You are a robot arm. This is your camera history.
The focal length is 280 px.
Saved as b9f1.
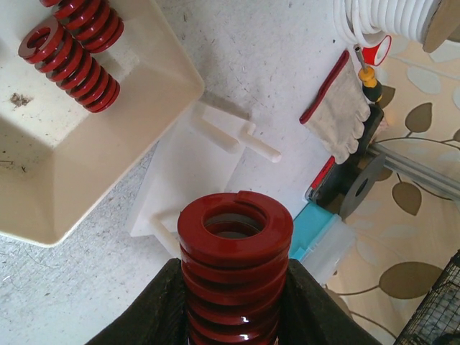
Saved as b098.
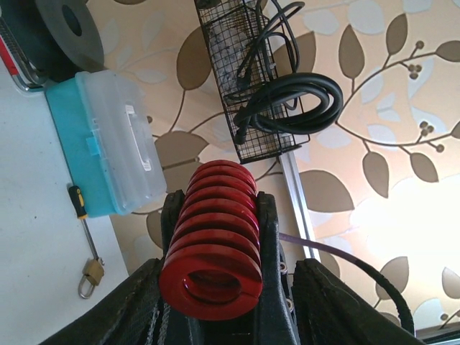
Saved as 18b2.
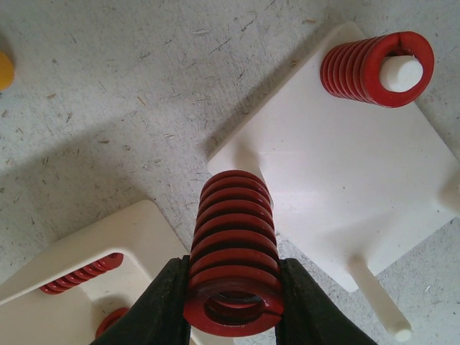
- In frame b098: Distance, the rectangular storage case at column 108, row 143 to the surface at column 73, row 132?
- 67mm
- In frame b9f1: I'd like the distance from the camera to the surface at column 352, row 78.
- 472mm
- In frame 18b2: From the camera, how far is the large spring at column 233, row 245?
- 84mm
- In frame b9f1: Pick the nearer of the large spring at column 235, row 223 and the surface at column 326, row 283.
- The large spring at column 235, row 223
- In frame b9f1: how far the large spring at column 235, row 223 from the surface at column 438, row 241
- 788mm
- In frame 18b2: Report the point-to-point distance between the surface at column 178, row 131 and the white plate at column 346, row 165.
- 113mm
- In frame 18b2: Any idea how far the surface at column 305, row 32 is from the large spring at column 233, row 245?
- 142mm
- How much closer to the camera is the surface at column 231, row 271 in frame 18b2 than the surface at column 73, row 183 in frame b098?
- 442mm
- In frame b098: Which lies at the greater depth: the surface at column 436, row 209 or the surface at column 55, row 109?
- The surface at column 436, row 209
